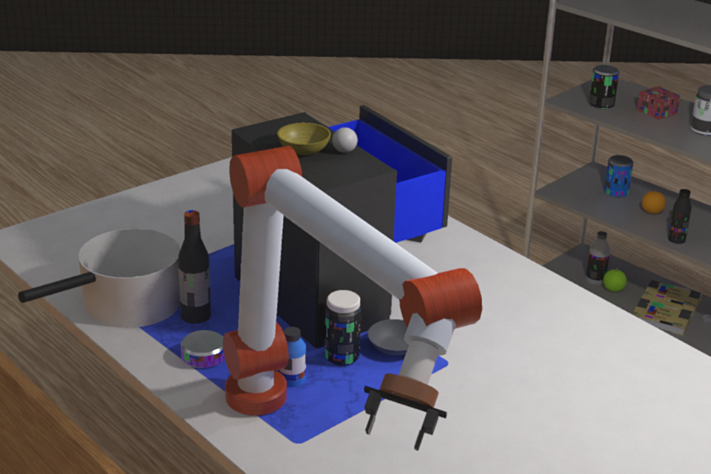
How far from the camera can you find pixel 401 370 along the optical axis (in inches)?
69.00

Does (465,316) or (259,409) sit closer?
(465,316)

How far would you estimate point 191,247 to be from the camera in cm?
238.6

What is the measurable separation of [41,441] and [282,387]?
1.438 feet

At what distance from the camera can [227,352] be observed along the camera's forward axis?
2194 millimetres

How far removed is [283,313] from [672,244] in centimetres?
143.3

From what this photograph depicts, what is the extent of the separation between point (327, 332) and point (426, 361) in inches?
23.28

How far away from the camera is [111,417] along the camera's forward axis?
3.208 metres

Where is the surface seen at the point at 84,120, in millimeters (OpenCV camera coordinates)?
(-1060, -457, 4853)

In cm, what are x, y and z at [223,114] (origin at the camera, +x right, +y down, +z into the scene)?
(-52.7, -48.9, 494.1)

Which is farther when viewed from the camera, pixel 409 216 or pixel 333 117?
pixel 333 117

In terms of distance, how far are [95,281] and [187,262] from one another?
182 millimetres

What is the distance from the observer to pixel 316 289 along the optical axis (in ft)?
7.644

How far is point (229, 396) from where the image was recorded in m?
2.204

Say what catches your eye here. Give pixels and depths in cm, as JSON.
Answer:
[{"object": "bowl", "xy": [389, 336], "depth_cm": 242.6}, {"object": "pot", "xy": [124, 293], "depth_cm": 239.7}]

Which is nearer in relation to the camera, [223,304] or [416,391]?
[416,391]

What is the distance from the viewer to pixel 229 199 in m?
2.930

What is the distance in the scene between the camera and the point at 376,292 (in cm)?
242.1
